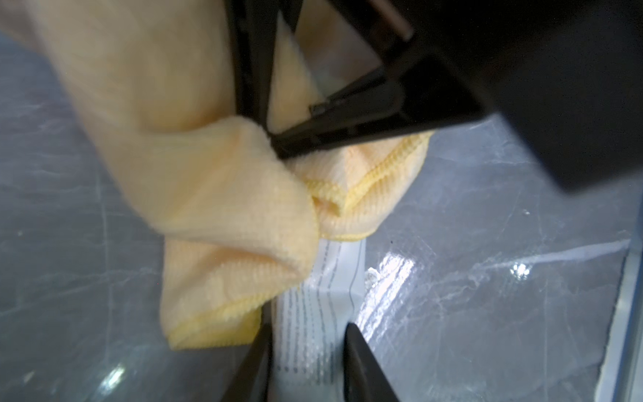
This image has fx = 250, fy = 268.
farther from lens, the cloth label at (323, 271) or pixel (385, 336) - pixel (385, 336)
farther from lens, pixel (450, 363) or pixel (550, 190) - pixel (550, 190)
farther from lens, pixel (36, 61) or pixel (351, 378) - pixel (36, 61)
farther from lens, pixel (250, 31) or pixel (30, 194) - pixel (30, 194)
Euclidean pixel (385, 336)–the cloth label at (323, 271) - 4.8 cm
pixel (351, 378) to pixel (30, 194) dist - 13.1 cm
